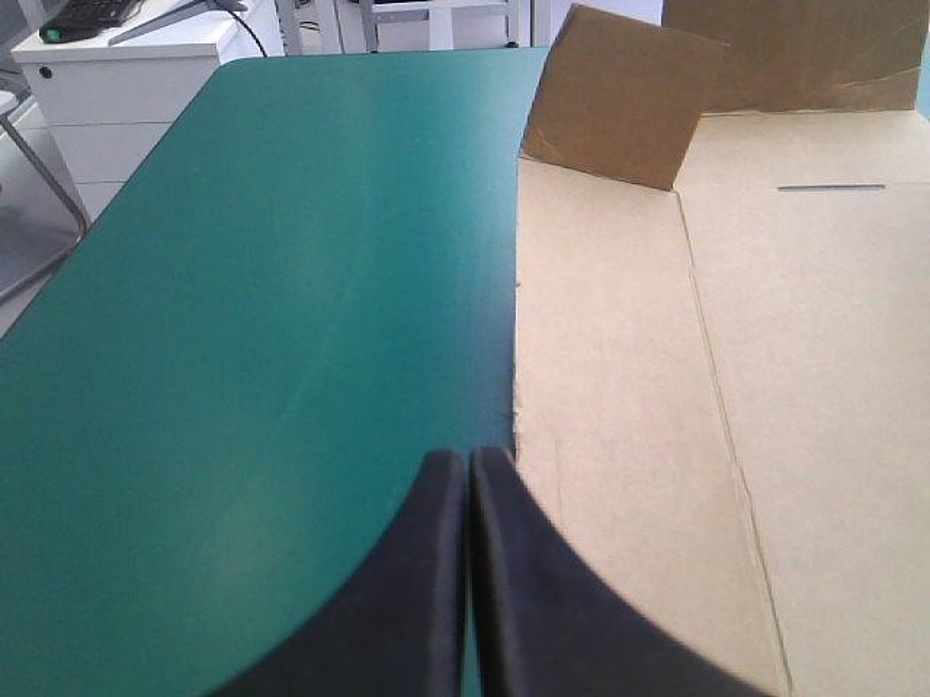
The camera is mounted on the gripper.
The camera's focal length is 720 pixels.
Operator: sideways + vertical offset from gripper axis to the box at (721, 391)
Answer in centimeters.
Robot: Right by 13.1 centimeters, down by 9.2 centimeters.
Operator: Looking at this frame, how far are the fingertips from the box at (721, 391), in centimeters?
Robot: 27.2 centimeters.
